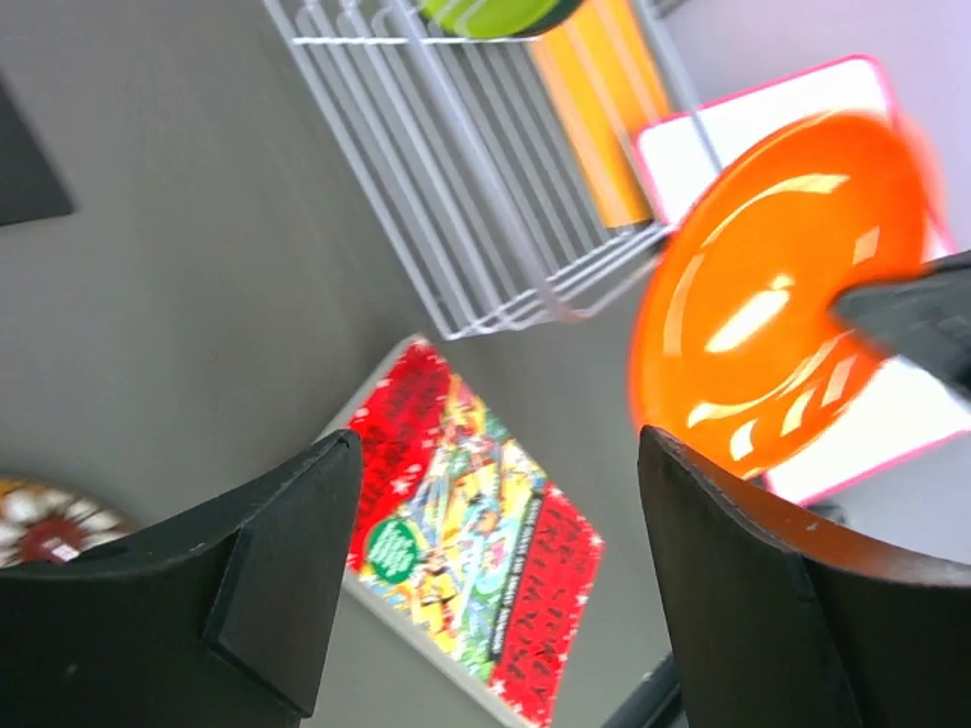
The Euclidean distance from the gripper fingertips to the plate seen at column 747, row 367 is 5.9 inches.
